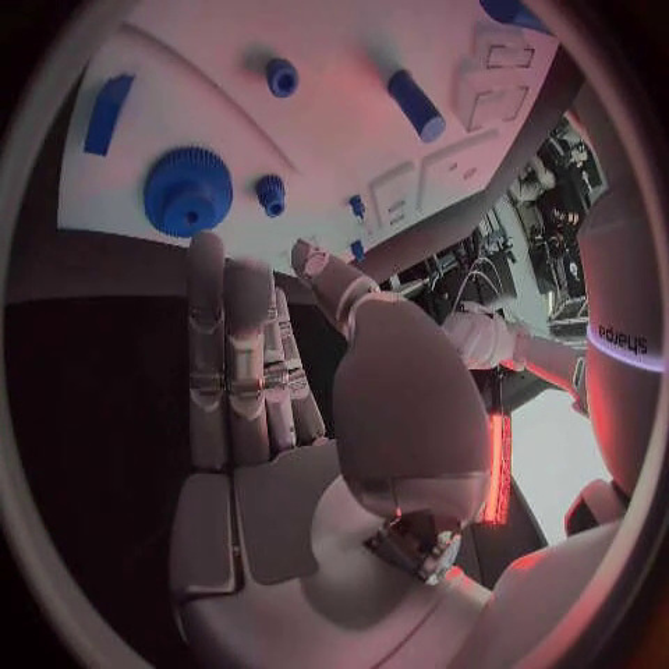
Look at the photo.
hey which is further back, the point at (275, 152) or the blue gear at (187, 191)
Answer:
The point at (275, 152)
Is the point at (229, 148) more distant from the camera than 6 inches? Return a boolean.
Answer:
False
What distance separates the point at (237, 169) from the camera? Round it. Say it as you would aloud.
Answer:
Four inches
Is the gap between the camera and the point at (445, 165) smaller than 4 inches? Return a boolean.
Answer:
False
